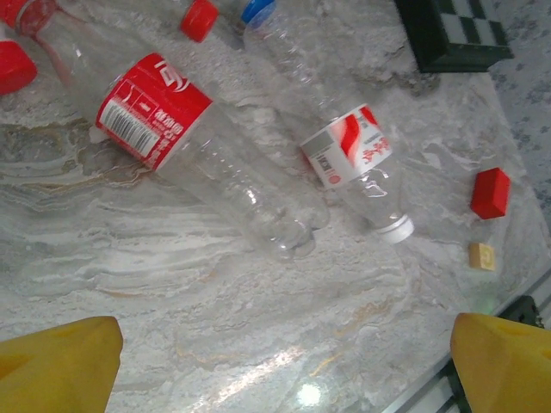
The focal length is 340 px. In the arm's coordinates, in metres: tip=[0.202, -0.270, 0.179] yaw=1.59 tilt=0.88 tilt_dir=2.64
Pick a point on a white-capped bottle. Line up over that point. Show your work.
White-capped bottle: at (349, 146)
Where the gripper would land: (162, 316)
Offset right in the image ≈ 0.119 m
Offset up in the image ≈ 0.129 m
Image right, in the arm's axes = (cos(yaw), sin(yaw)) = (cos(1.59), sin(1.59)) = (-0.019, 1.000)
Image up, in the arm's axes = (-sin(yaw), cos(yaw)) = (-1.000, -0.019)
Move = offset right · image right + offset up · image up = 0.119 · (-0.019, 1.000) + 0.129 · (-1.000, -0.019) = (-0.131, 0.117) m
Goal = tip + move = (0.202, -0.270) + (-0.131, 0.117) = (0.071, -0.153) m
Length of the move = √((-0.131)² + 0.117²) = 0.176 m
Lined up before the move (within 0.02 m)? 0.176 ≥ 0.02, so no
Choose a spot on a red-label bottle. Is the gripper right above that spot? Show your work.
Red-label bottle: at (156, 107)
Where the gripper would land: (162, 316)
Offset right in the image ≈ -0.027 m
Offset up in the image ≈ 0.117 m
Image right, in the arm's axes = (cos(yaw), sin(yaw)) = (cos(1.59), sin(1.59)) = (-0.019, 1.000)
Image up, in the arm's axes = (-sin(yaw), cos(yaw)) = (-1.000, -0.019)
Move = offset right · image right + offset up · image up = -0.027 · (-0.019, 1.000) + 0.117 · (-1.000, -0.019) = (-0.116, -0.029) m
Goal = tip + move = (0.202, -0.270) + (-0.116, -0.029) = (0.086, -0.299) m
Length of the move = √((-0.116)² + (-0.029)²) = 0.120 m
Lined up (within 0.02 m)? 0.120 ≥ 0.02, so no
